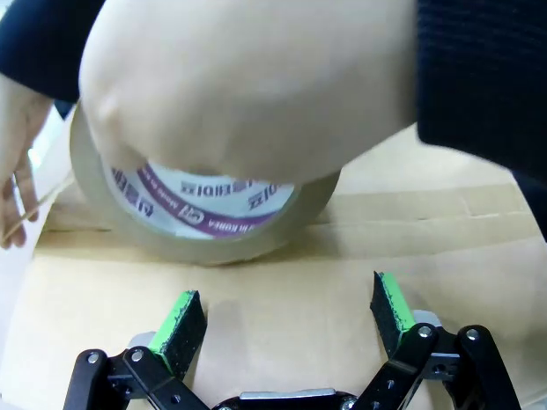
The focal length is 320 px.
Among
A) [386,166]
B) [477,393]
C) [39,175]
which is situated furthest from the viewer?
[39,175]

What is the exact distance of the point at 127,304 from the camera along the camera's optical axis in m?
0.140

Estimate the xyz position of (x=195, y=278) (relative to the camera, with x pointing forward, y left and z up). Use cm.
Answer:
(15.9, 4.0, -3.8)

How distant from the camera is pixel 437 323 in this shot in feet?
0.330

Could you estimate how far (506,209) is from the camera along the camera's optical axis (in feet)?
0.575

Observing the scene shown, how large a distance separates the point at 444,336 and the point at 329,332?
2.30 inches

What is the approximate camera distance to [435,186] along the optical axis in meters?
0.190

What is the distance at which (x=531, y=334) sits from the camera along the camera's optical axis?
12.1cm

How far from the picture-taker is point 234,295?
15.2 cm

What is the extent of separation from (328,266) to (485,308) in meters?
0.090

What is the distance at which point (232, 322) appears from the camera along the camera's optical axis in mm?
143

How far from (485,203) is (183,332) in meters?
0.193

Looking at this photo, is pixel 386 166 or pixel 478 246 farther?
pixel 386 166

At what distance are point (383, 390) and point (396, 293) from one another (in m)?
0.051

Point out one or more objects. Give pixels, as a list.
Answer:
- tape roll (203, 215)

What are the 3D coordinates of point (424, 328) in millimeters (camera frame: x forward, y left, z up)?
(91, -49, -40)

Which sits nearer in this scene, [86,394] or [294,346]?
[86,394]

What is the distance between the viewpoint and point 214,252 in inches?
6.14
